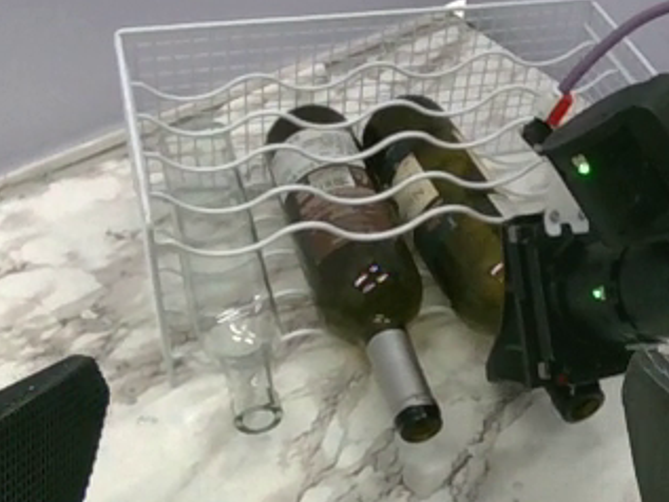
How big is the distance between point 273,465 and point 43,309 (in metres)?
0.21

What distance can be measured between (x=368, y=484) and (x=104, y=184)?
0.34 meters

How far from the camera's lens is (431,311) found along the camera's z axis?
667 millimetres

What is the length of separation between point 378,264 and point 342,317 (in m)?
0.04

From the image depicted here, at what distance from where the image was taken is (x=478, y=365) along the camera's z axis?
63.3 centimetres

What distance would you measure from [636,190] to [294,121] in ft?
1.11

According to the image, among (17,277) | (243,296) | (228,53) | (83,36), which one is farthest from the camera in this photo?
(228,53)

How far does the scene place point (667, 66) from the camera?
844 mm

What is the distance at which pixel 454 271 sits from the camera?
62.7 cm

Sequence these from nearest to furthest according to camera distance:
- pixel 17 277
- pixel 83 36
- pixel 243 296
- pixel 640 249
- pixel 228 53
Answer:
1. pixel 640 249
2. pixel 243 296
3. pixel 17 277
4. pixel 83 36
5. pixel 228 53

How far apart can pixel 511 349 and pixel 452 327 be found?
10.3 centimetres

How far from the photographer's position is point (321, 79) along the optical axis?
0.88 m

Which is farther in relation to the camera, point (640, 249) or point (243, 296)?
point (243, 296)

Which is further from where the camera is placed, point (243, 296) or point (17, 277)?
point (17, 277)

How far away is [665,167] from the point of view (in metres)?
0.39

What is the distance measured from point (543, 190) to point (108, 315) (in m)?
0.37

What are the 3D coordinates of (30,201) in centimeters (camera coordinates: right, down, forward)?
(-23.6, -3.9, 73.7)

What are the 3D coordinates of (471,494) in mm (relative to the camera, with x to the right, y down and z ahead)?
(86, 151, 559)

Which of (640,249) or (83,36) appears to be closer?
(640,249)

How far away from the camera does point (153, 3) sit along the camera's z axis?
2.505 feet

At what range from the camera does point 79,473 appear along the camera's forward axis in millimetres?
141

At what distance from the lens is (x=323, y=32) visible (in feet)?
2.97

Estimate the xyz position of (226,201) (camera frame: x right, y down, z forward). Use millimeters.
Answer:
(-85, -40, 746)
